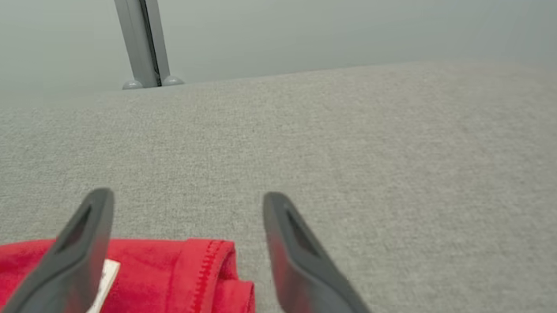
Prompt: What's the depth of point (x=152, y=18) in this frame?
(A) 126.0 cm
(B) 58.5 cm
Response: (B) 58.5 cm

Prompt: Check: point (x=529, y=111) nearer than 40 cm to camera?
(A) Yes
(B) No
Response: (A) Yes

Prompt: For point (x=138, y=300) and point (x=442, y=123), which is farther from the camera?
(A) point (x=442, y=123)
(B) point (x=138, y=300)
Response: (A) point (x=442, y=123)

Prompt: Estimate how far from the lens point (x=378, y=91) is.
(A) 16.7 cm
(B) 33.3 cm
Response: (B) 33.3 cm

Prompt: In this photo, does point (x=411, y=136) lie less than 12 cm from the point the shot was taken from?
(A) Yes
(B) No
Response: (B) No

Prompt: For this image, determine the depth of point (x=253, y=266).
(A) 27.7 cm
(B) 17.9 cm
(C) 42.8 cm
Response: (B) 17.9 cm

